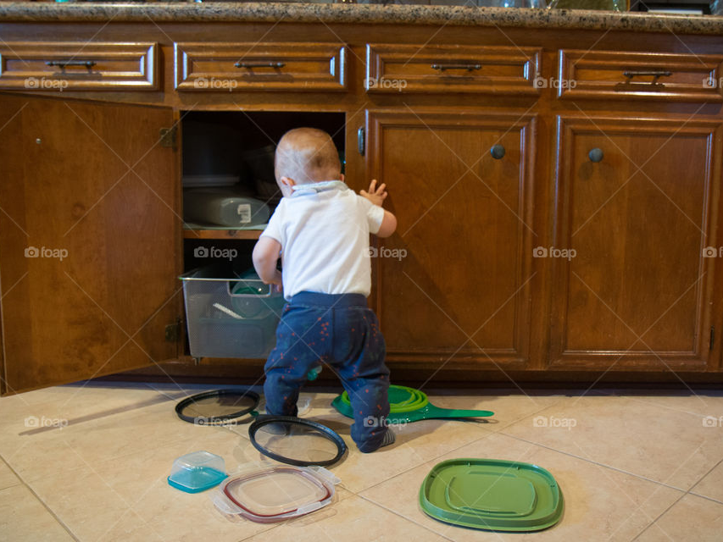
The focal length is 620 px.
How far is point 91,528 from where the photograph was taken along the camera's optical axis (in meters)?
1.06

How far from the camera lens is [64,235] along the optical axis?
1550 mm

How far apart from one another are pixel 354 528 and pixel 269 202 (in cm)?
116

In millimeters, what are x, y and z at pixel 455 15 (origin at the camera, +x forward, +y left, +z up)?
(1651, -250, 678)

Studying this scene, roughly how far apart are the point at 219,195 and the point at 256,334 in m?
0.45

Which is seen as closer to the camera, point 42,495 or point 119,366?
point 42,495

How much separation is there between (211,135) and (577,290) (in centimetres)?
122

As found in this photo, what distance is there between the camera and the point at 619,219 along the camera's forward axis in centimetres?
172

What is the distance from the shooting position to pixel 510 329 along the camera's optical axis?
69.0 inches

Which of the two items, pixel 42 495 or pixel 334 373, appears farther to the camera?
pixel 334 373

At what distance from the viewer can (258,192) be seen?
2045 millimetres

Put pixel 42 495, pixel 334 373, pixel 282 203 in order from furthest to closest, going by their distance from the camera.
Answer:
pixel 334 373 → pixel 282 203 → pixel 42 495

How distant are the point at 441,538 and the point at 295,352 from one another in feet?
1.87

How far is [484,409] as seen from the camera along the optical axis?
1.68 m

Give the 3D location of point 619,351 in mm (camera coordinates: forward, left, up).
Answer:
(1762, -732, -228)

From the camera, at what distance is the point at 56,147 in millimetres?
1522

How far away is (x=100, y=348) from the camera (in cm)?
164

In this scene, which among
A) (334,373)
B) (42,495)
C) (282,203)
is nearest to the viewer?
(42,495)

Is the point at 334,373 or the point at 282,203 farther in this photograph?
the point at 334,373

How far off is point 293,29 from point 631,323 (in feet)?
4.08

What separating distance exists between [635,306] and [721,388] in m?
0.44

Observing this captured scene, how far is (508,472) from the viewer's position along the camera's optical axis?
49.4 inches

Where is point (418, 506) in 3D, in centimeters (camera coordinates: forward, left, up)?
(115, -10, -43)
